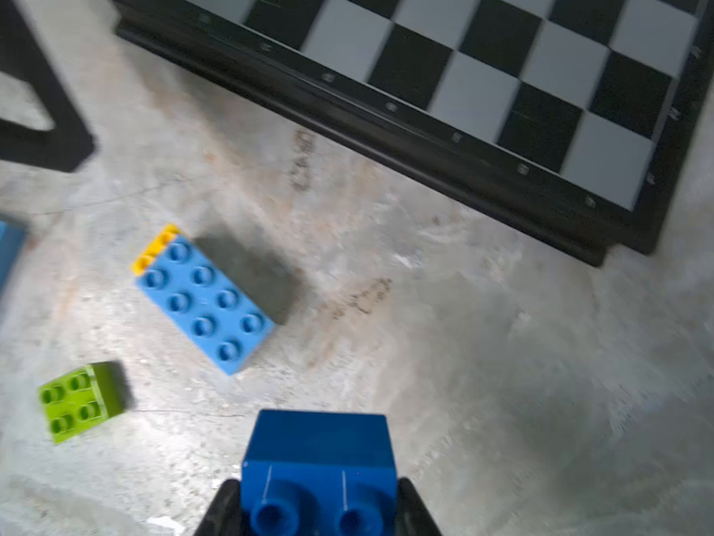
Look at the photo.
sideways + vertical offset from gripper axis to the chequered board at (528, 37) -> Right by 4.8 in and up by 4.0 in.
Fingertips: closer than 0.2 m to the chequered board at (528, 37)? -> No.
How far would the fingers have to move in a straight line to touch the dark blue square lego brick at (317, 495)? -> ~0.9 in.
